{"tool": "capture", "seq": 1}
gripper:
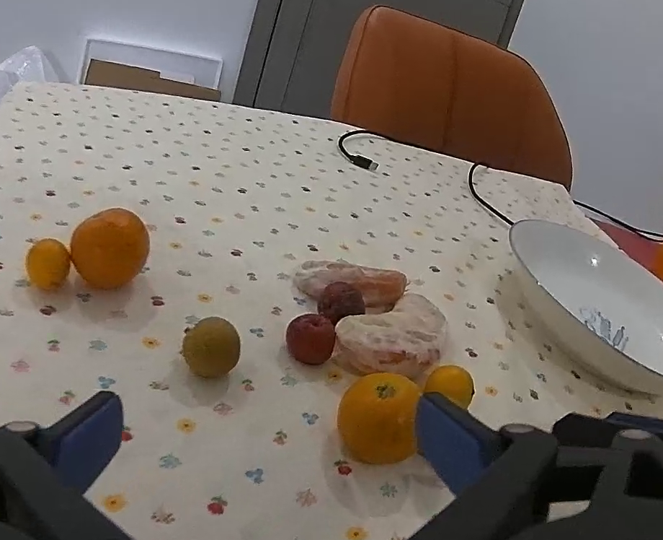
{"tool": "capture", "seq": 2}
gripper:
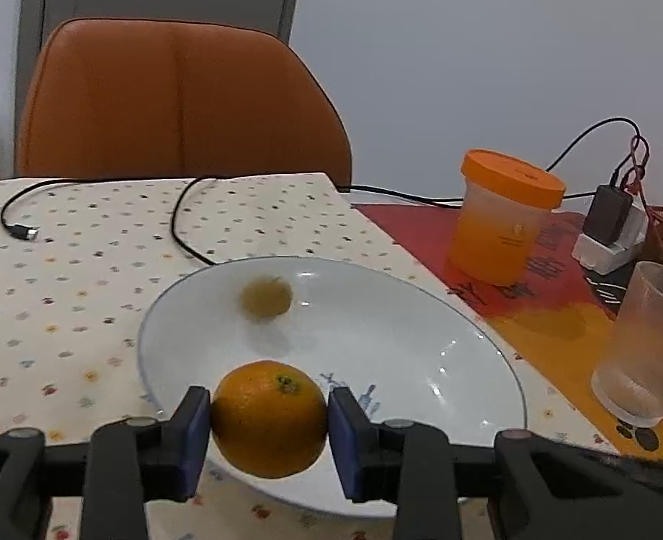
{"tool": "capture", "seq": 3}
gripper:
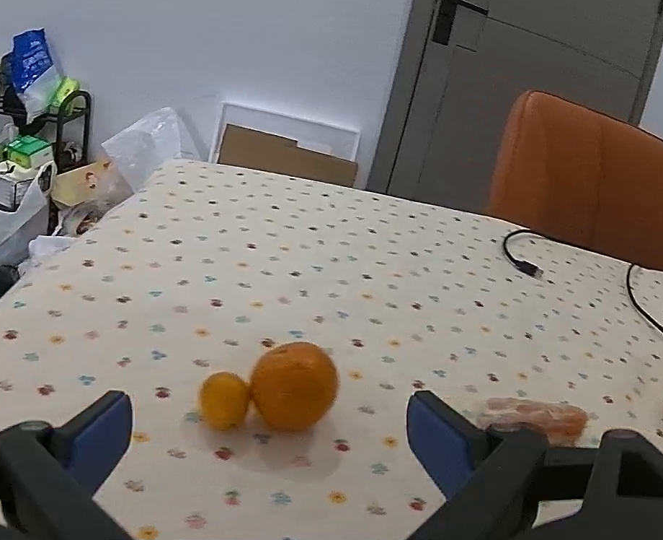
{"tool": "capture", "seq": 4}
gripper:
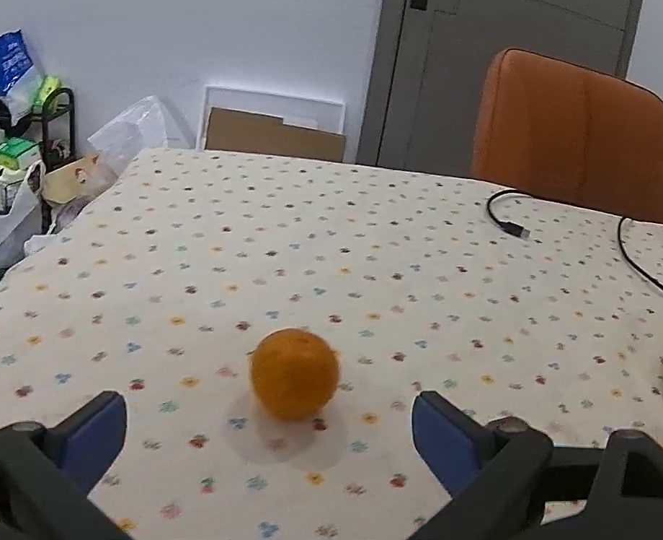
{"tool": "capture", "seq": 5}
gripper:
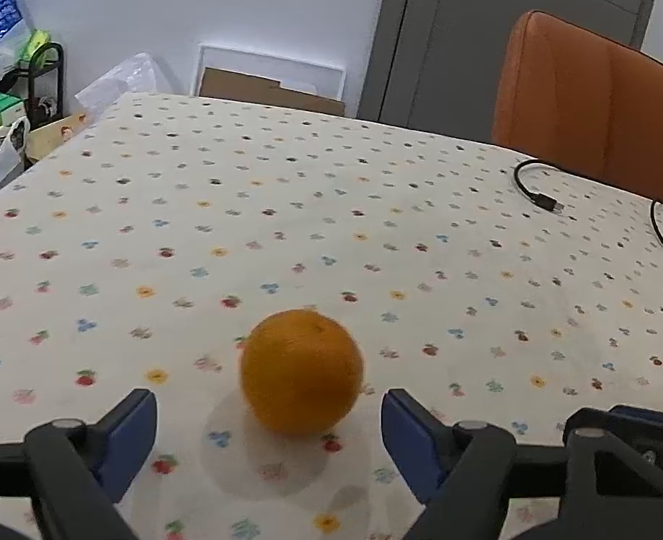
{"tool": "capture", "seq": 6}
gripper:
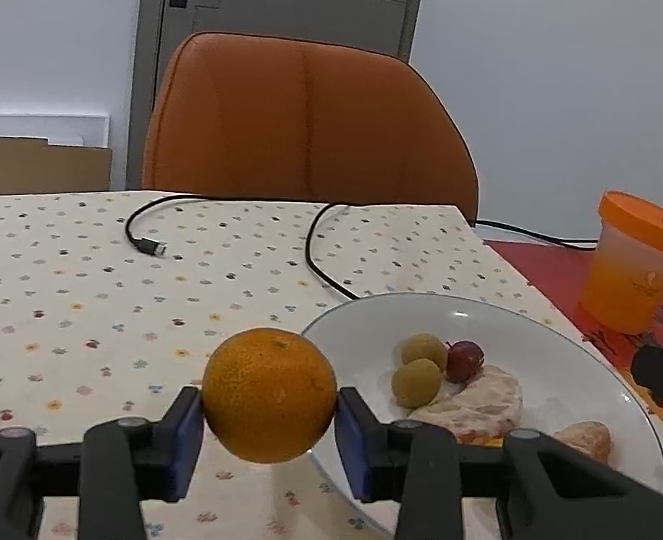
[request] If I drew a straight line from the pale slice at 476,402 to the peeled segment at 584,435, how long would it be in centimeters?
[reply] 6.4cm.
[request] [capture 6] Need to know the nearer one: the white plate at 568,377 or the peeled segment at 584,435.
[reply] The peeled segment.
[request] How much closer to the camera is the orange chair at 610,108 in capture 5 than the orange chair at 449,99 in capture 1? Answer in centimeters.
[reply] 15.4cm.
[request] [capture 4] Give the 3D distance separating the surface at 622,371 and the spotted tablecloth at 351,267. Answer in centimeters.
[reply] 20.3cm.
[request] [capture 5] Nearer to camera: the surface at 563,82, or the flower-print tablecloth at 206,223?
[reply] The flower-print tablecloth at 206,223.
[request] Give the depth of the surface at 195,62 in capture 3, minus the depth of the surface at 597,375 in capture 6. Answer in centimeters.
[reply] 132.9cm.
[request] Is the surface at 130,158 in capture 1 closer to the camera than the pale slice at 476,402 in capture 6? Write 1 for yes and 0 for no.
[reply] 0
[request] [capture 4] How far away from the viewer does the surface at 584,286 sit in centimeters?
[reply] 41.3cm.
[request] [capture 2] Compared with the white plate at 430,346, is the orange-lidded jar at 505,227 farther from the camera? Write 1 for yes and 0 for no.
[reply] 1
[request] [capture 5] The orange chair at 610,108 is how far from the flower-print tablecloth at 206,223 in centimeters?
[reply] 61.3cm.
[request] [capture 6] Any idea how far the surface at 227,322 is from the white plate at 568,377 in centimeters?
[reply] 21.9cm.
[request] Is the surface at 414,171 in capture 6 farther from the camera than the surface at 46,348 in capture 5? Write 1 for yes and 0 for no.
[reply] 1
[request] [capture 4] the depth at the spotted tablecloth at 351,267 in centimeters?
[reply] 37.6cm.
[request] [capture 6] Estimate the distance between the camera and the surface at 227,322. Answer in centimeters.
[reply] 33.4cm.
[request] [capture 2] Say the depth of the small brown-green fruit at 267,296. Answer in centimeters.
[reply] 33.0cm.
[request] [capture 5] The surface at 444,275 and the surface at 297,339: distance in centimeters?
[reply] 14.4cm.
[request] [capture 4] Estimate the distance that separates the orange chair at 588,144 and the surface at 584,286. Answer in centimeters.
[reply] 40.8cm.
